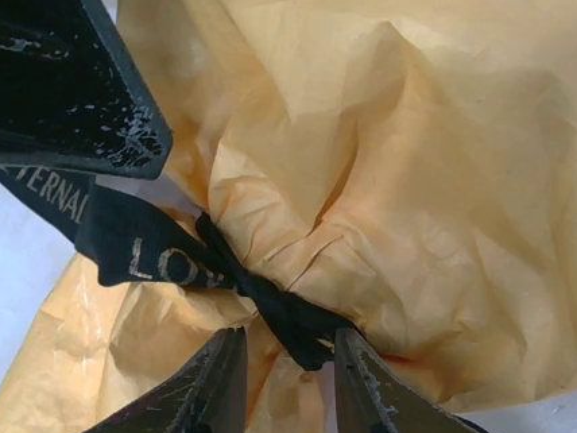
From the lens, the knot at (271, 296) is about 15.0 cm away.
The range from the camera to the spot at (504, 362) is 13.2 cm.
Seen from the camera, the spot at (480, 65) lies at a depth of 12.6 cm.
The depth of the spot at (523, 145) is 12.5 cm.
